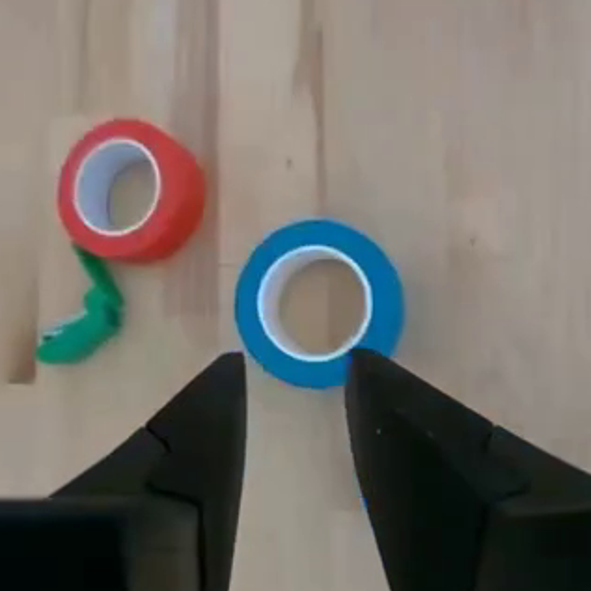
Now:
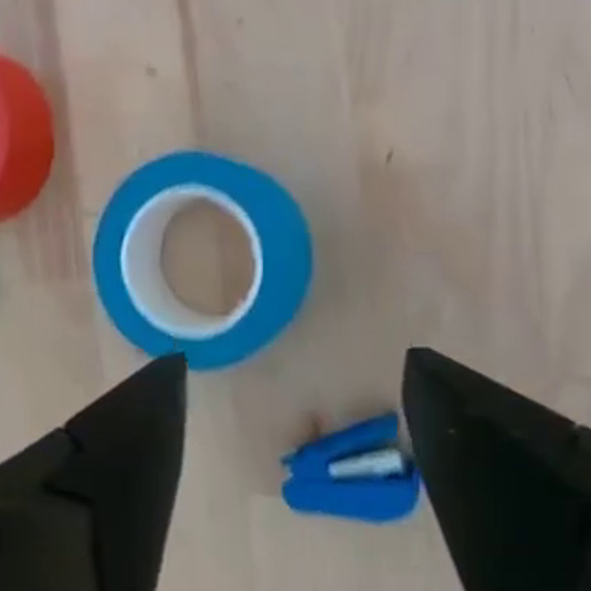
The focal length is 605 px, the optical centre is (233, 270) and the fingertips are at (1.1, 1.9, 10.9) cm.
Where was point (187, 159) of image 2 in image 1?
[318, 225]
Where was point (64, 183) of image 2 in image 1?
[209, 240]
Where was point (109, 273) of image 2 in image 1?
[247, 307]
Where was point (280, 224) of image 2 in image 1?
[385, 282]
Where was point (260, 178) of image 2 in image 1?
[372, 246]
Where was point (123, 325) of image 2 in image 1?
[254, 348]
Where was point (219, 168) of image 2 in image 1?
[343, 235]
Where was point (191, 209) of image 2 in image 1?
[315, 264]
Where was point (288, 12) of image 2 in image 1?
[400, 128]
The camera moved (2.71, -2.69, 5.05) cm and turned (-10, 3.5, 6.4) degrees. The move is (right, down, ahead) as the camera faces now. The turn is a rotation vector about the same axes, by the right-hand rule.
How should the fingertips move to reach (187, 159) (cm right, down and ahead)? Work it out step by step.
In image 1: (318, 225)
Lens distortion: small
Without the rotation = (318, 225) rotated by (10, -3.5, -6.4) degrees = (271, 110)
Shift in x = 271 − 187 = 84 px
Pixels from centre = 271 − 233 = 38 px
Depth = (focal length × move right − pixels from centre × move ahead) / shift = (605 × 2.71 − 38 × 5.05) / 84 = (1639.55 − 191.9) / 84 = 1447.65 / 84 = 17.2 cm
Right of the camera = (x − centre x) × depth / focal length = (187 − 233) × 17.2 / 605 = -1.3 cm
Down from the camera = (y − centre y) × depth / focal length = (159 − 270) × 17.2 / 605 = -3.2 cm
Offset = (right, down, depth) − fingertips = (-1.3, -3.2, 17.2) − (1.1, 1.9, 10.9) = (-2.4, -5.1, 6.3) cm
Between the fingers? no
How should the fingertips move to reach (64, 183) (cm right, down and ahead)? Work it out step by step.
In image 1: (209, 240)
Lens distortion: small
Without the rotation = (209, 240) rotated by (10, -3.5, -6.4) degrees = (161, 137)
Shift in x = 161 − 64 = 97 px
Pixels from centre = 161 − 233 = -72 px
Depth = (focal length × move right − pixels from centre × move ahead) / shift = (605 × 2.71 − (-72) × 5.05) / 97 = (1639.55 − (-363.6)) / 97 = 2003.15 / 97 = 20.7 cm
Right of the camera = (x − centre x) × depth / focal length = (64 − 233) × 20.7 / 605 = -5.8 cm
Down from the camera = (y − centre y) × depth / focal length = (183 − 270) × 20.7 / 605 = -3.0 cm
Offset = (right, down, depth) − fingertips = (-5.8, -3.0, 20.7) − (1.1, 1.9, 10.9) = (-6.9, -4.9, 9.8) cm
Between the fingers? no
